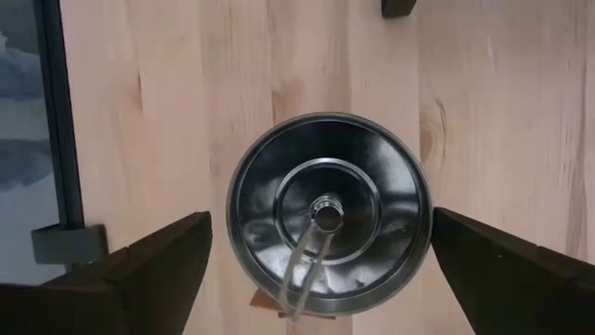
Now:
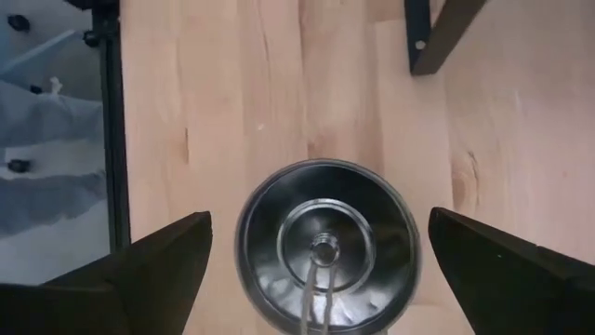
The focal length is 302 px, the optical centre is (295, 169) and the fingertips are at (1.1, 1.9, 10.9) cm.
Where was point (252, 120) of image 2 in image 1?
[211, 63]
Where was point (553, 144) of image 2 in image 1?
[521, 96]
